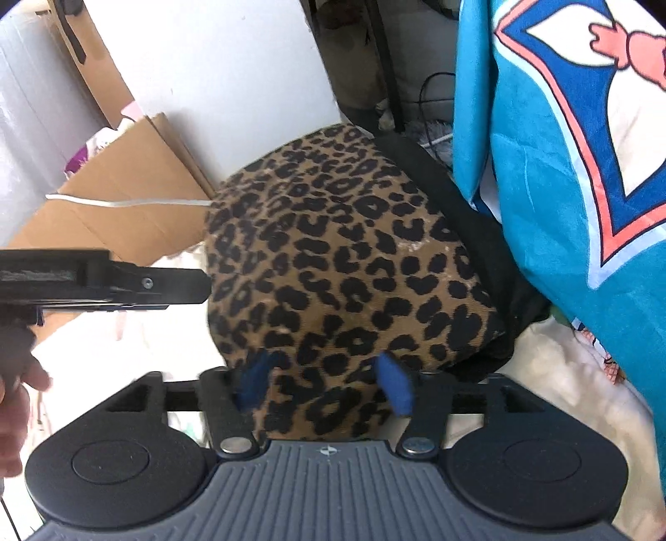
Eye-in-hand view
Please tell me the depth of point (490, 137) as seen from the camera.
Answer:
19.6 cm
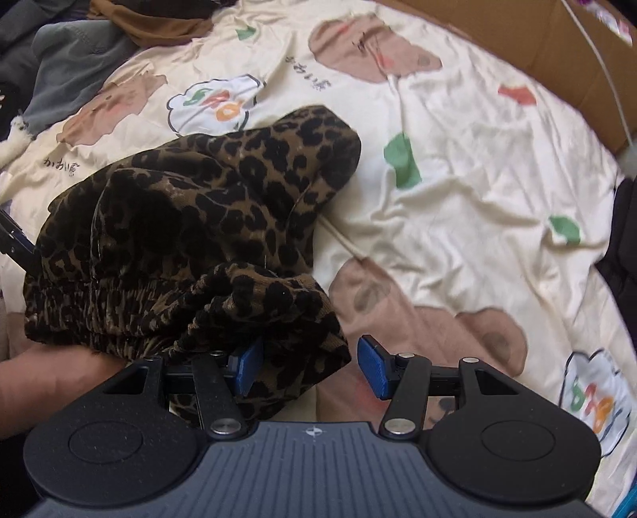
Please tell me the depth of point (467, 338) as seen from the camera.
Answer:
20.9 cm
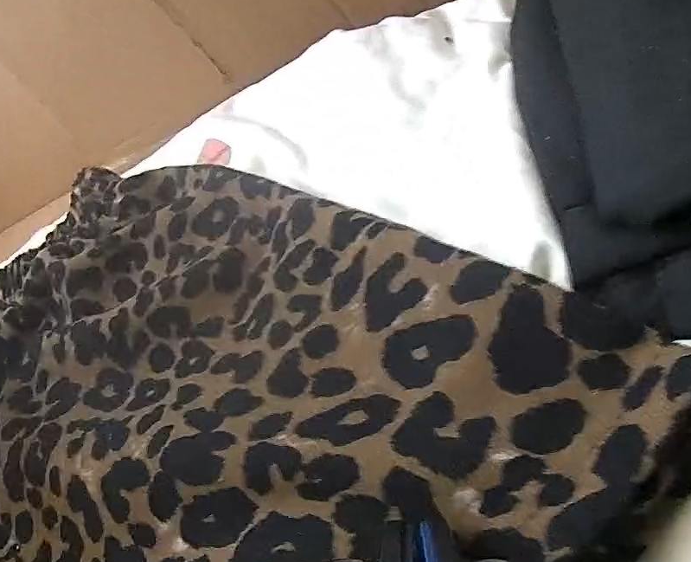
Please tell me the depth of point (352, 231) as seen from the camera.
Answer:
23.5 cm
